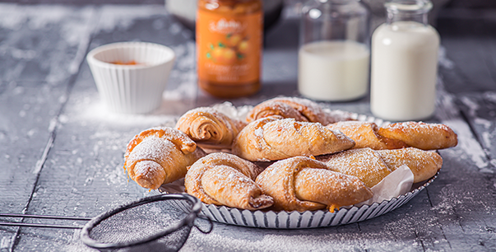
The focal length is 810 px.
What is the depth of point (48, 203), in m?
0.667
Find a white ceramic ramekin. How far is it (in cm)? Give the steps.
Location: (131, 77)
Edge pixels: (93, 75), (168, 75)
Span in the image = 168 - 93 = 75 px
Real span ~ 7.7 cm
Distance from the camera = focal length * real span / span in the image = 810 * 7.7 / 75 = 83.2 cm
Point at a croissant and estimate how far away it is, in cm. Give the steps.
Location: (287, 140)
Edge pixels: (234, 141), (352, 140)
Span in the image = sqrt((352 - 234)**2 + (141 - 140)**2) = 118 px
Real span ~ 9.4 cm
Distance from the camera = focal length * real span / span in the image = 810 * 9.4 / 118 = 64.5 cm
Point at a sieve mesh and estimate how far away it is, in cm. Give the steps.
Location: (139, 221)
Edge pixels: (90, 236), (190, 207)
Span in the image = sqrt((190 - 90)**2 + (236 - 207)**2) = 104 px
Real span ~ 8.0 cm
Distance from the camera = focal length * real span / span in the image = 810 * 8.0 / 104 = 62.3 cm
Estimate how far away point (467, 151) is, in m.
0.755
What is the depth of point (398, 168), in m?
0.630
